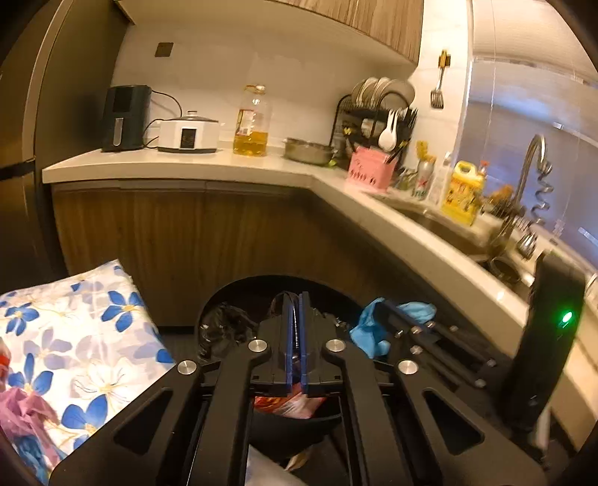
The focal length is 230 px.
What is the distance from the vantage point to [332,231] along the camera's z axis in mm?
678

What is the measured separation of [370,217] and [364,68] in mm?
1272

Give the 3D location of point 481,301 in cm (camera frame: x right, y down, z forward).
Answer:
(25.3, 7.8, 23.5)

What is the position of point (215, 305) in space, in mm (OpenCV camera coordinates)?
(-103, 77, 270)

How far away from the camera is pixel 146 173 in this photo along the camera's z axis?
22.00 inches

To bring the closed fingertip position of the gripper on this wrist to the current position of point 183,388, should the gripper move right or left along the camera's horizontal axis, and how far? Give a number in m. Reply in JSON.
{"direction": "left", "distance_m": 0.035}

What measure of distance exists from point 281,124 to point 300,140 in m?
0.231

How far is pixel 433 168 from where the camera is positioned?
2.777ft

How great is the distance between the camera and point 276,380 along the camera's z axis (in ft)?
0.220

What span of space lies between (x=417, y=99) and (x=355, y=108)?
348 mm

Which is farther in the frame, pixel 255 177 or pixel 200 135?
pixel 200 135

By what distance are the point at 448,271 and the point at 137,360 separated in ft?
1.507

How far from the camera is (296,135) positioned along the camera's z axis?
122.3 centimetres

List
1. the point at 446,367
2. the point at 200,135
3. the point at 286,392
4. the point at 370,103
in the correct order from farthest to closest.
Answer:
1. the point at 370,103
2. the point at 200,135
3. the point at 446,367
4. the point at 286,392

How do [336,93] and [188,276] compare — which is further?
[336,93]

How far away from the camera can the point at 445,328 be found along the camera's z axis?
0.479ft

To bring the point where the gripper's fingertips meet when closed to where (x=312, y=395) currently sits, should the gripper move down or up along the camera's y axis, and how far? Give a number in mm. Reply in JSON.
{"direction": "down", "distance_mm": 18}

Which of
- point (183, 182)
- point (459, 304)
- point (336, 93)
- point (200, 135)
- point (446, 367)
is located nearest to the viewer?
point (446, 367)

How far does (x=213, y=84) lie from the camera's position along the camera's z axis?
923 mm

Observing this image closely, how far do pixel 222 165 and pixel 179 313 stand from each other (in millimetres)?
622

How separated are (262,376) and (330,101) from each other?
1.445 m

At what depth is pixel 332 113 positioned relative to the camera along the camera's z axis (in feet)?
4.005

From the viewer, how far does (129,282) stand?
1.170ft

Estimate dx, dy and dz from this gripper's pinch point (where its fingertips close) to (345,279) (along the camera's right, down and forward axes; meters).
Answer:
(0.130, 0.060, 0.480)

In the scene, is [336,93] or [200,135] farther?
[336,93]

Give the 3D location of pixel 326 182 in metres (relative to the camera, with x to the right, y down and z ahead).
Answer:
(0.087, -0.187, 0.673)

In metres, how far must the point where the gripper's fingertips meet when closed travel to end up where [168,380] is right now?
0.085
